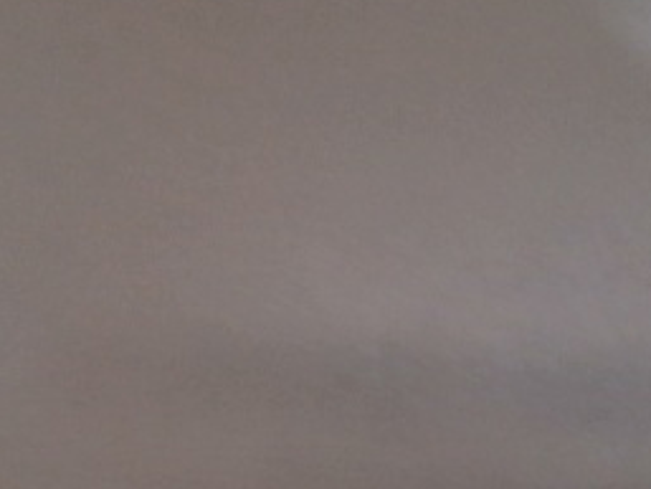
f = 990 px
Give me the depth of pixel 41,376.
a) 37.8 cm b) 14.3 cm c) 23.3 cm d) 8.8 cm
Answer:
a) 37.8 cm
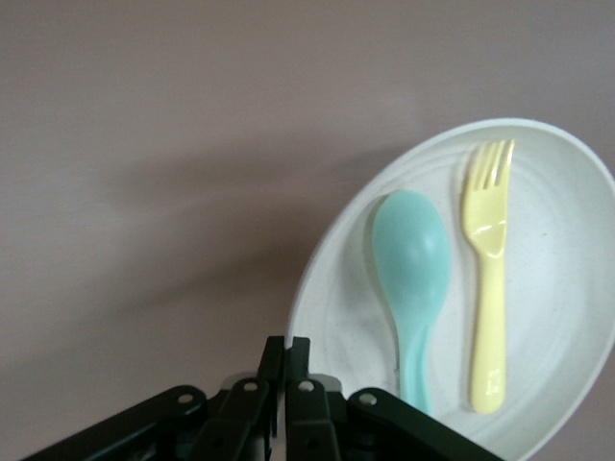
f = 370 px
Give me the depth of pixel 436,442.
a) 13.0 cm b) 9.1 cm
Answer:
b) 9.1 cm
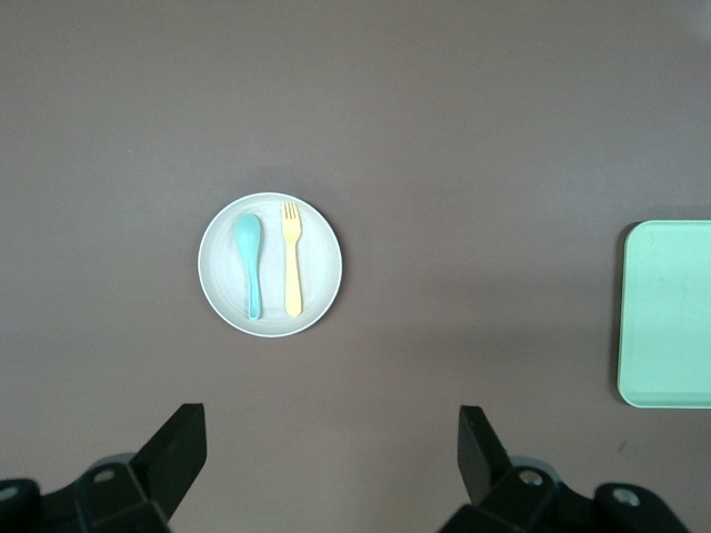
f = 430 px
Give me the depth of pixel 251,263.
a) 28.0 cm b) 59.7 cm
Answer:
b) 59.7 cm
